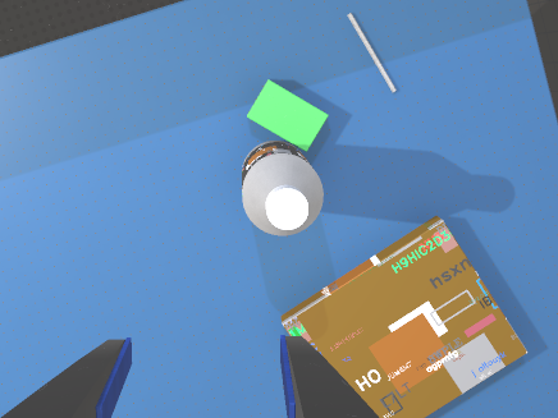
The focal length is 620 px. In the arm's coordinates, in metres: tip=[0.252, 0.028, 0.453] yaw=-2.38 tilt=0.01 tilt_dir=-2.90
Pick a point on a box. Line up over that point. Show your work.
Box: pixel (287, 115)
Where the gripper would land: (231, 140)
Error right in the image ≈ 0.051 m
Error up in the image ≈ 0.025 m
Image right, in the arm's axes = (cos(yaw), sin(yaw)) = (cos(-2.38), sin(-2.38)) = (-0.724, -0.690)
Image up, in the arm's axes = (-sin(yaw), cos(yaw)) = (0.690, -0.724)
Move = error right × image right + error up × image up = 0.051 × (-0.724, -0.690) + 0.025 × (0.690, -0.724) = (-0.020, -0.053) m
Target = tip + move = (0.252, 0.028) + (-0.020, -0.053) = (0.232, -0.025) m
Length of the move = √((-0.020)² + (-0.053)²) = 0.057 m
Lined up before the move (within 0.02 m)? 0.057 ≥ 0.02, so no
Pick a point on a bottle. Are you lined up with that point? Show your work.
Bottle: pixel (280, 188)
Where the gripper would land: (231, 140)
Error right in the image ≈ 0.036 m
Error up in the image ≈ -0.017 m
Image right, in the arm's axes = (cos(yaw), sin(yaw)) = (cos(-2.38), sin(-2.38)) = (-0.724, -0.690)
Image up, in the arm's axes = (-sin(yaw), cos(yaw)) = (0.690, -0.724)
Move = error right × image right + error up × image up = 0.036 × (-0.724, -0.690) + (-0.017) × (0.690, -0.724) = (-0.038, -0.013) m
Target = tip + move = (0.252, 0.028) + (-0.038, -0.013) = (0.214, 0.015) m
Length of the move = √((-0.038)² + (-0.013)²) = 0.040 m
Lined up (within 0.02 m)? 0.040 ≥ 0.02, so no
